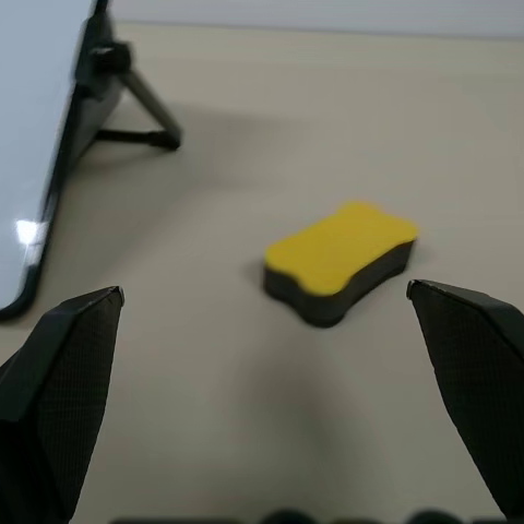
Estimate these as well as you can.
[request] Any idea how wide the yellow eraser is? A rough figure will do.
[reply] about 4cm
[request] Depth to the yellow eraser, please. A rough figure will do.
[reply] about 17cm
